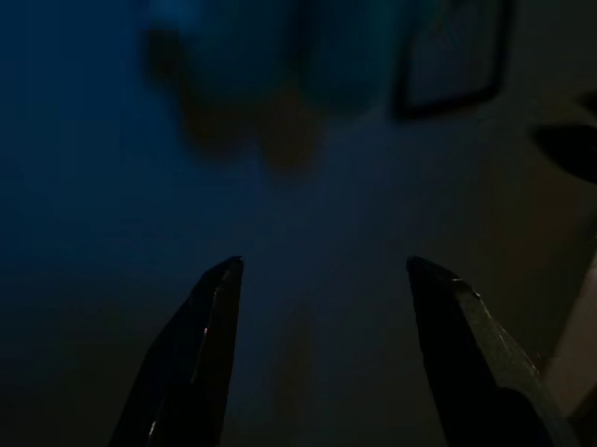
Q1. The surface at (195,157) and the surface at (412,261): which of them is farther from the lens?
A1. The surface at (195,157) is the farther one.

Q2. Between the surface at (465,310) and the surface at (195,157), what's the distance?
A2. Estimated: 10.5 centimetres.

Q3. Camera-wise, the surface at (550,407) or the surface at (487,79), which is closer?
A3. Pretty sure it's the surface at (550,407).

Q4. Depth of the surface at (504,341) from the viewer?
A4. Depth: 7.0 centimetres.

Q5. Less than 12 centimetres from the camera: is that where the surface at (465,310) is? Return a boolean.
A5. True

